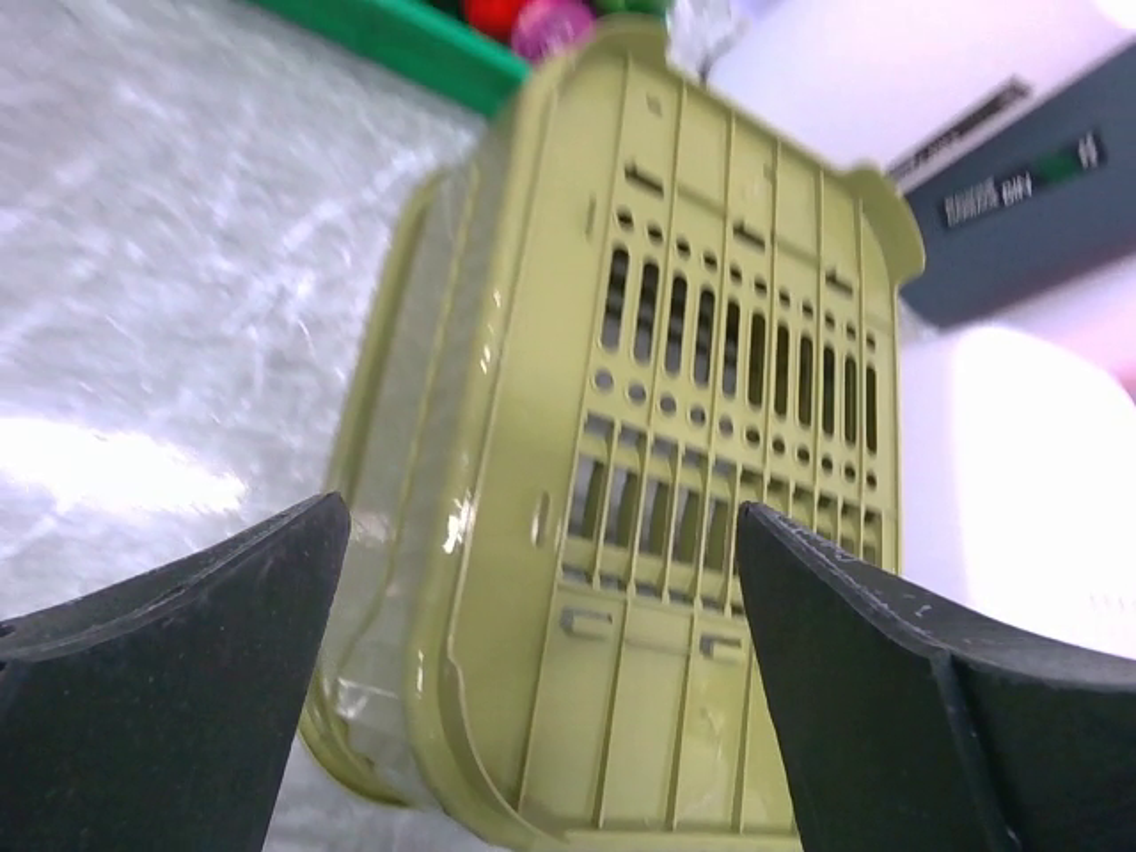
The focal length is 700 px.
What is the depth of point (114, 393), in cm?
32.4
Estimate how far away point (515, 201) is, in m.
0.28
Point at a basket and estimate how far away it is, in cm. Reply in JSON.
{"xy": [632, 332], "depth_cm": 28.9}
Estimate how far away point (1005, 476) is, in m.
0.41
